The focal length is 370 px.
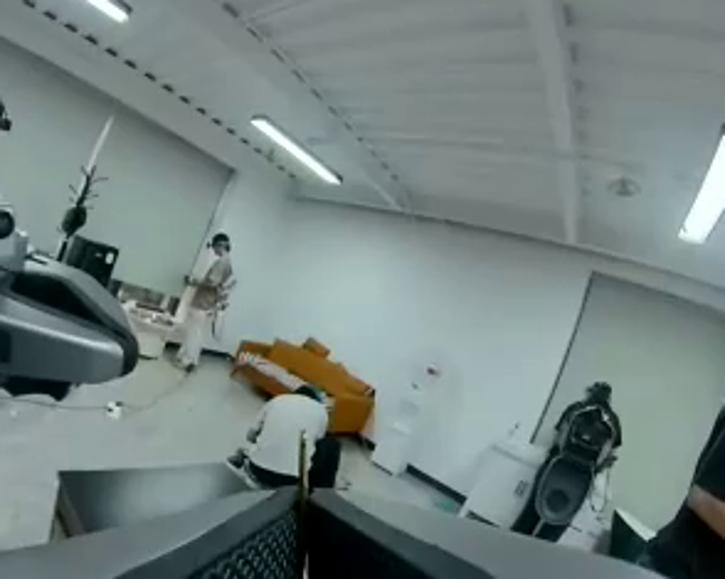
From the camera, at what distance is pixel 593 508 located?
232.3cm

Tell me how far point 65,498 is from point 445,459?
3.57 meters

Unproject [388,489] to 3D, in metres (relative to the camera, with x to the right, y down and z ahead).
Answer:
(0.267, 1.790, 3.123)

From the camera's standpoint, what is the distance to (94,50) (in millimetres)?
2824

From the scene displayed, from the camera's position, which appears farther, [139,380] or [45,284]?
[139,380]

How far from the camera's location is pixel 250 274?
5005mm

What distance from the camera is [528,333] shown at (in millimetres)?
3548

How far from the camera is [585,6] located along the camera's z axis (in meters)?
1.35

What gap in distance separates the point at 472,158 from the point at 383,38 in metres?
1.39

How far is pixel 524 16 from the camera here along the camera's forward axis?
1.55 metres

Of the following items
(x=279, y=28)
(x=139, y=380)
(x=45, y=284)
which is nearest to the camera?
(x=45, y=284)

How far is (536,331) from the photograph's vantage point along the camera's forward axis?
3.52 metres

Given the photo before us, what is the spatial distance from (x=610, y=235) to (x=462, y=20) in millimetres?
2511

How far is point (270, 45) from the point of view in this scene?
2413 mm

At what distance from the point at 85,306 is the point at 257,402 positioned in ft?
13.39

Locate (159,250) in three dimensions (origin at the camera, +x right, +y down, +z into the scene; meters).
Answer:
(-2.481, -0.510, 4.155)

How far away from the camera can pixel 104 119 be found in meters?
3.29

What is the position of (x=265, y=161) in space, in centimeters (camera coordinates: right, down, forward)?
(-127.8, -174.2, 477.7)

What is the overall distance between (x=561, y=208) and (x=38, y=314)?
12.398 feet

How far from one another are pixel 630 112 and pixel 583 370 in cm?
234.0

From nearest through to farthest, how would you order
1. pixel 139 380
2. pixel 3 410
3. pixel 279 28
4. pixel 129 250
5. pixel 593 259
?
pixel 3 410 < pixel 279 28 < pixel 139 380 < pixel 593 259 < pixel 129 250

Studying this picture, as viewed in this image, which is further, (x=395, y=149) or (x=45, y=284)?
(x=395, y=149)

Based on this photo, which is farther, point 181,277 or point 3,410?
point 181,277
